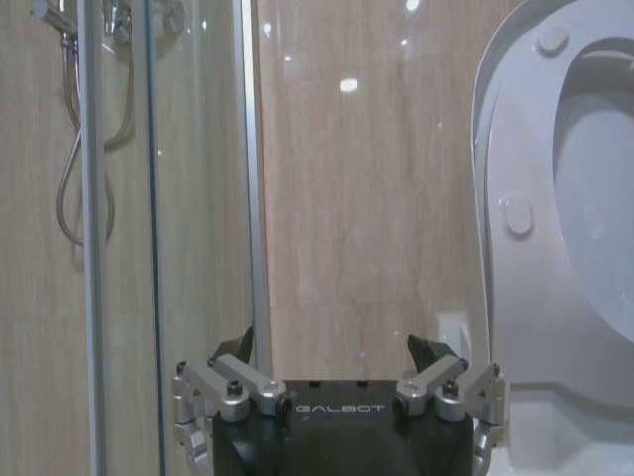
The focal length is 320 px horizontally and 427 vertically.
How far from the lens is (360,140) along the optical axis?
789 mm

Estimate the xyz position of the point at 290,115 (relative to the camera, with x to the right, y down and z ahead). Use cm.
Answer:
(-7.7, -24.9, 82.7)

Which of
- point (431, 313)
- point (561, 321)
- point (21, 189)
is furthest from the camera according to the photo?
point (21, 189)

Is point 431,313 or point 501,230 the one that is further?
point 431,313

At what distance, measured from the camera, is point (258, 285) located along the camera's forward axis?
2.563 feet

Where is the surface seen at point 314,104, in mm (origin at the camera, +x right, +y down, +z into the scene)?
(-16, -267, 816)

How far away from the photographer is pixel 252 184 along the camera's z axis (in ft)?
2.593

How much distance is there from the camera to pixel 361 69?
0.801 metres

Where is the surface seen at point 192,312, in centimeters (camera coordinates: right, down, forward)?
(-21.6, 8.7, 54.2)

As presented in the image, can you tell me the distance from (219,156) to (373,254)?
1.274ft

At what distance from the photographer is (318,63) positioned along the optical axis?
0.822m

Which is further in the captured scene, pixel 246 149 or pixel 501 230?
pixel 246 149

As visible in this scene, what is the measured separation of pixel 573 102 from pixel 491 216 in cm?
21.1

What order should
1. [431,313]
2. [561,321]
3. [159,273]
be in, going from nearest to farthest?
1. [561,321]
2. [159,273]
3. [431,313]

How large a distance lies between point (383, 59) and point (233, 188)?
440mm

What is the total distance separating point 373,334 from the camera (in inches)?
29.79

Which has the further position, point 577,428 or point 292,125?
point 292,125

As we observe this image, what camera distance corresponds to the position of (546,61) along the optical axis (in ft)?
1.430

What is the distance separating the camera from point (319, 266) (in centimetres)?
78.7

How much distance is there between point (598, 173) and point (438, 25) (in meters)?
0.469

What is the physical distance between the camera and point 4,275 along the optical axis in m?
0.876

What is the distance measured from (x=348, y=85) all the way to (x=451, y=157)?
28.3cm

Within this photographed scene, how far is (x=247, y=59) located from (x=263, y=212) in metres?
0.288
